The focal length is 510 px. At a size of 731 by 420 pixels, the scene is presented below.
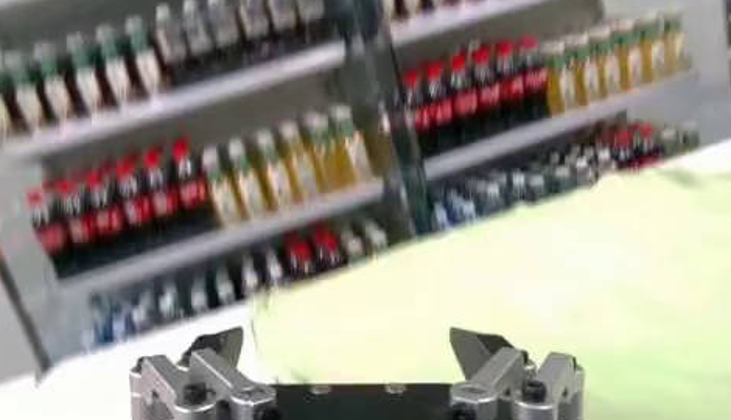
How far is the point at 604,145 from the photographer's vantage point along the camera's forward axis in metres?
1.568

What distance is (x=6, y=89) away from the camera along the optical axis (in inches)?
43.28

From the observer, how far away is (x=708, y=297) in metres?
0.418

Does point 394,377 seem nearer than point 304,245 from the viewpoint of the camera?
Yes

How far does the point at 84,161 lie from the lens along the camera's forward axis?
1.423 metres

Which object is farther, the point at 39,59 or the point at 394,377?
the point at 39,59

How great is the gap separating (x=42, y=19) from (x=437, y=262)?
4.126ft

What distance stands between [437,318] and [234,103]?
118.6 cm

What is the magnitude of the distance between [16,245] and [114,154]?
40.4 centimetres

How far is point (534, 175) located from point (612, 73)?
340 mm

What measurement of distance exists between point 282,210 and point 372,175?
0.827ft

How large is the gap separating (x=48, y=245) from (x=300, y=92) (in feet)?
2.654

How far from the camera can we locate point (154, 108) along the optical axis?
3.807 feet

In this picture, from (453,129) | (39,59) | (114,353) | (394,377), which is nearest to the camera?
(394,377)

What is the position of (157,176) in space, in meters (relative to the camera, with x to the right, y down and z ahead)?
(-0.509, -0.081, 1.213)

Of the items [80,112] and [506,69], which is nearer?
[80,112]

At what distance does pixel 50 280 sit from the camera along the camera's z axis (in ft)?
3.900

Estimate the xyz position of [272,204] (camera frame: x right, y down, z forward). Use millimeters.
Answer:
(-239, -13, 1299)

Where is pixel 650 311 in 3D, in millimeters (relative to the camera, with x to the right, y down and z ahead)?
(219, 79, 416)

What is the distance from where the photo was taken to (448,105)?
138.2 cm

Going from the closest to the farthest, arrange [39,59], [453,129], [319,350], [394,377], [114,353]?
[394,377] → [319,350] → [114,353] → [39,59] → [453,129]

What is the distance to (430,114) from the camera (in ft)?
4.469

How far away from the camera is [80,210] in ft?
3.836
